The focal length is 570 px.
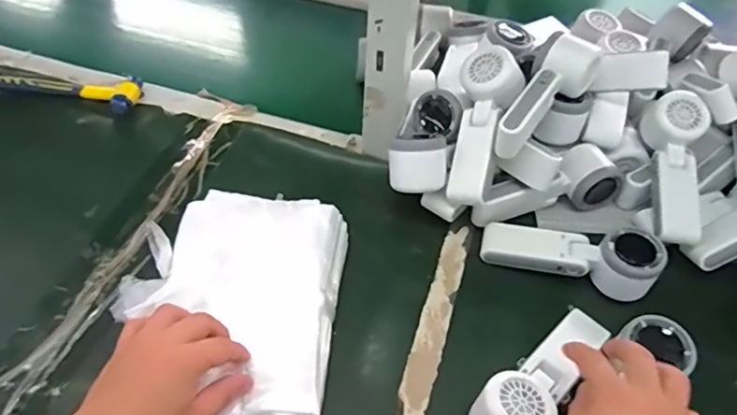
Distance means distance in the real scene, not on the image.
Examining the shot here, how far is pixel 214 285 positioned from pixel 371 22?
28.1 cm

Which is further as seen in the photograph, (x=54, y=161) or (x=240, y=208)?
(x=54, y=161)

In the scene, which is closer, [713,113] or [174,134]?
[713,113]

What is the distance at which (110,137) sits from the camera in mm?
684

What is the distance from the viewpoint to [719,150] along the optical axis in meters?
0.628

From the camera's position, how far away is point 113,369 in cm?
39.2

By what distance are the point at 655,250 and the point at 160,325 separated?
44.3 centimetres

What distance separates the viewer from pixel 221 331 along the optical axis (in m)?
0.433

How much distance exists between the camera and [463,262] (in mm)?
579

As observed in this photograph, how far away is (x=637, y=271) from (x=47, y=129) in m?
0.670

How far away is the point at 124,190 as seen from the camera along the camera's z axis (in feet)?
2.093

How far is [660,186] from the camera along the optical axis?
58.6 cm

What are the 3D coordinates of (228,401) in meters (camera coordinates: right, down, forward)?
(-0.105, 0.146, 0.425)

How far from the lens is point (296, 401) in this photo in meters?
0.438

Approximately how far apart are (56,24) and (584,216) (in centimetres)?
229.3

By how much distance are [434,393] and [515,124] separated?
0.845 ft

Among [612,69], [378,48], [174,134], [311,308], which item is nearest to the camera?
[311,308]

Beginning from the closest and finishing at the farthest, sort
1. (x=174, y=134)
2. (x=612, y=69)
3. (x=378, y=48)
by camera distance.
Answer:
1. (x=378, y=48)
2. (x=612, y=69)
3. (x=174, y=134)

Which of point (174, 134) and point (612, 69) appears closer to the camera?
point (612, 69)

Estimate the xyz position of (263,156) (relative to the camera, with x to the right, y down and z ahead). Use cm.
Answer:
(-12.1, -5.9, 65.2)

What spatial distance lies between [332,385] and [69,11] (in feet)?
7.264

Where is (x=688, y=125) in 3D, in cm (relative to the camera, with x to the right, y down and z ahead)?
(33.8, -8.6, 59.7)

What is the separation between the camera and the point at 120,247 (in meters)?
0.578
